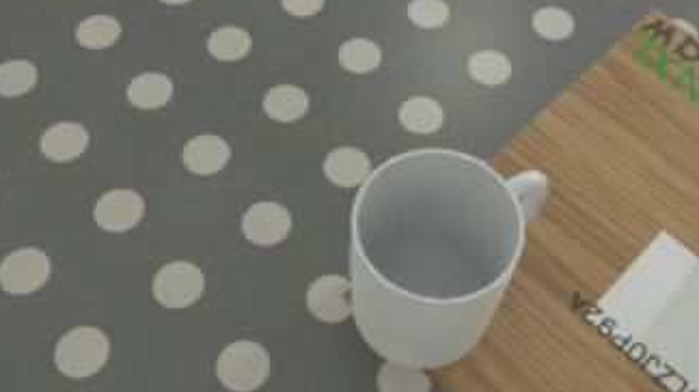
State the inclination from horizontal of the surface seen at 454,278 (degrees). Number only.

0

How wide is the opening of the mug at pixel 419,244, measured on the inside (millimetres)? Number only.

76

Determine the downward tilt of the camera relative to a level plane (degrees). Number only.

61

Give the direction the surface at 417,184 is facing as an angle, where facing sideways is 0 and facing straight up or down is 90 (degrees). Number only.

1

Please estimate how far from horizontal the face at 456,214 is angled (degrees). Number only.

89

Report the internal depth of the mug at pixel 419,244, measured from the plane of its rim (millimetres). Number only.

91

